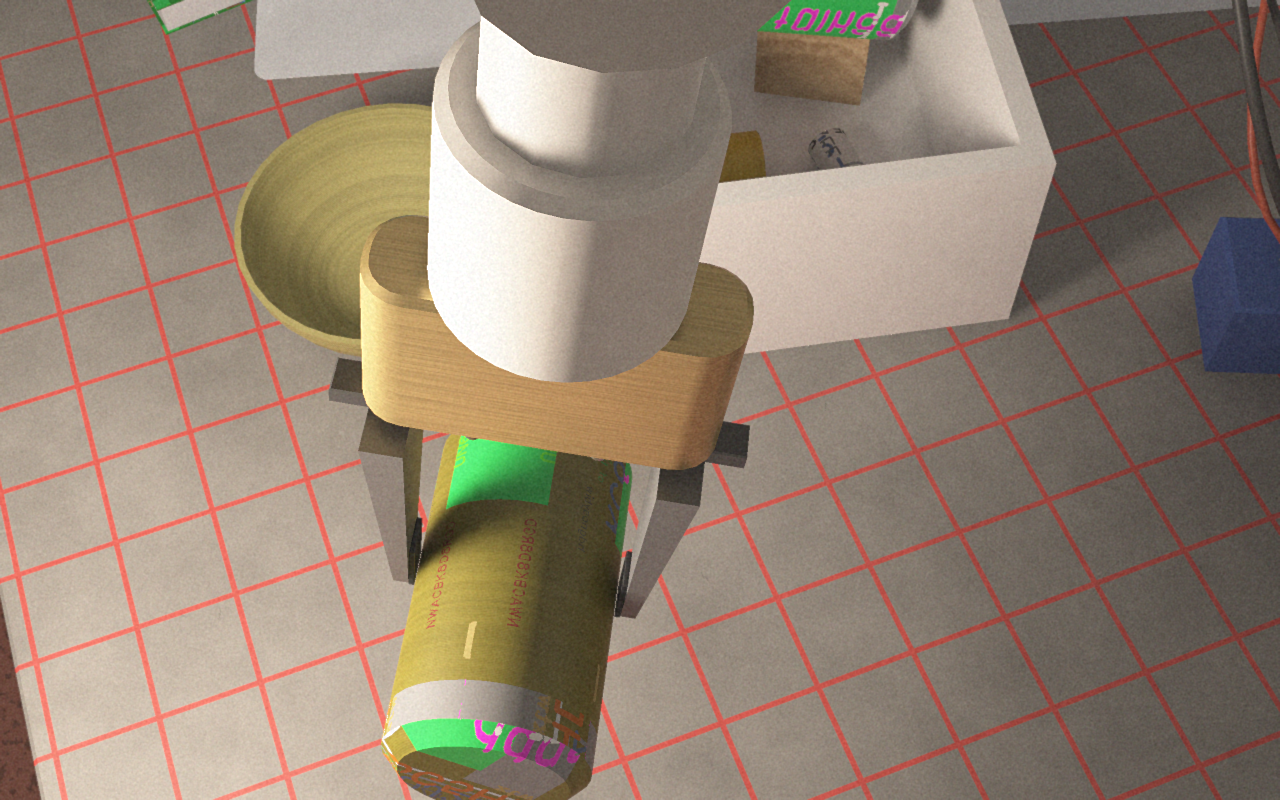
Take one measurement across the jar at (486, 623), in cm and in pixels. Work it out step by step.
Actual size ≈ 6.2 cm
Edge pixels: (409, 611), (609, 643)
Size in the image = √((609 - 409)² + (643 - 611)²) = 203 px
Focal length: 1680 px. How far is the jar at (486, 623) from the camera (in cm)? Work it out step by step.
Depth = focal length × actual size / size in the image = 1680 × 6.2 / 203 = 51.3 cm
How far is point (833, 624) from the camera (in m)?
0.745
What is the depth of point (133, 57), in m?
0.923
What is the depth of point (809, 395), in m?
0.806
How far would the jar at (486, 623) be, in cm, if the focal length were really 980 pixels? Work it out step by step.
Depth = focal length × actual size / size in the image = 980 × 6.2 / 203 = 29.9 cm
